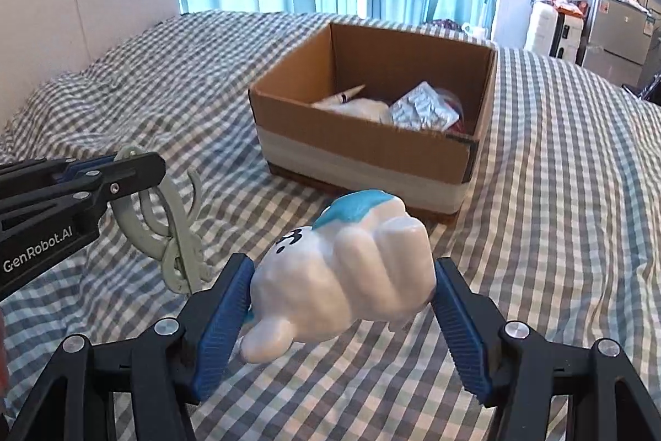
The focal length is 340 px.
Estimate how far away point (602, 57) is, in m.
1.353
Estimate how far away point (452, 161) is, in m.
0.261
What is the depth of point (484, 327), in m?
0.073
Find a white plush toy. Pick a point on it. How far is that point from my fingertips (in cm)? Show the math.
Where the fingertips would meet: at (344, 266), depth ≈ 12.9 cm
White plush toy: at (362, 264), depth ≈ 9.5 cm
Forward = object depth - fingertip depth = 9.5 - 12.9 = -3.4 cm
Right of the fingertips ≈ 0.5 cm
Down from the fingertips ≈ -1.0 cm
Straight-line distance = sqrt(forward^2 + right^2 + down^2) = sqrt((-3.4)^2 + 0.5^2 + (-1.0)^2) = 3.6 cm
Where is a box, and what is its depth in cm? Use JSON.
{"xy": [331, 152], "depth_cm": 30.7}
